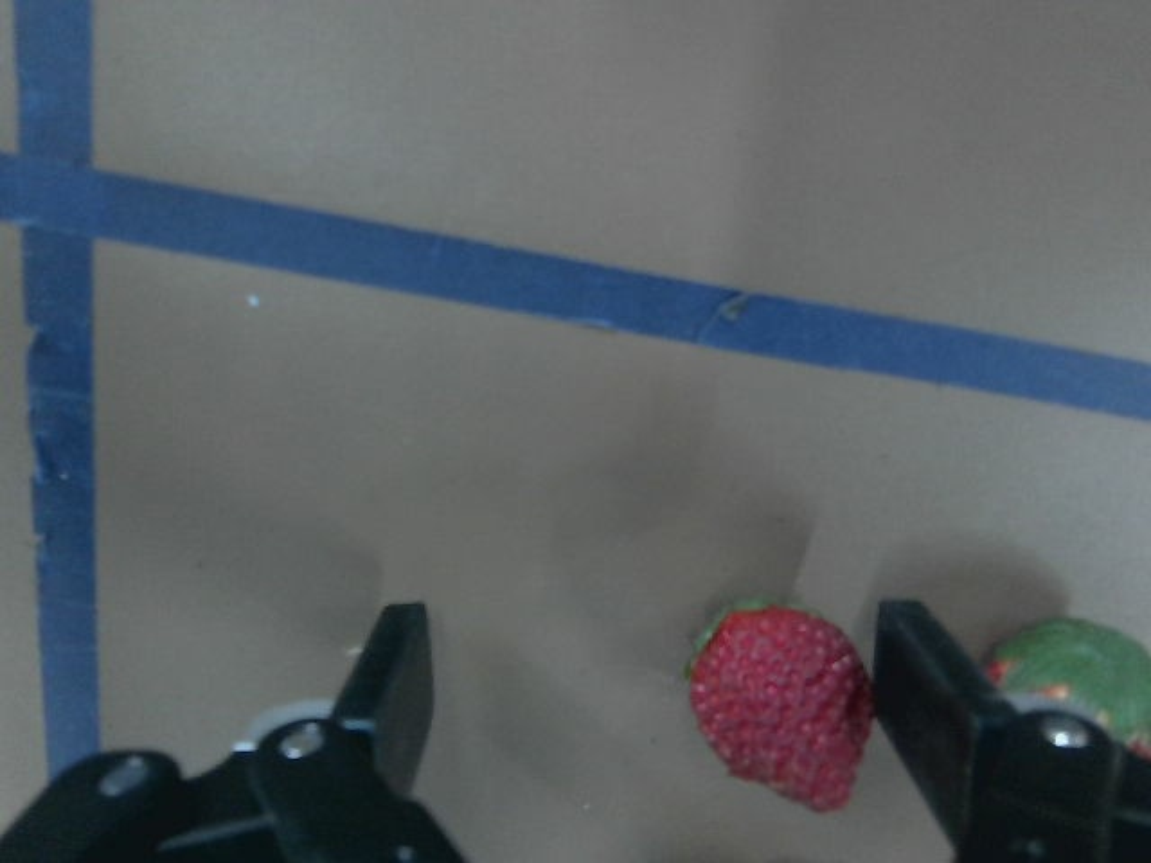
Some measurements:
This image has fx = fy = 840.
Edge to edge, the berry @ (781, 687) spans 3.1 centimetres.
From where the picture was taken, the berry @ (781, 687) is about 13.8 centimetres away.
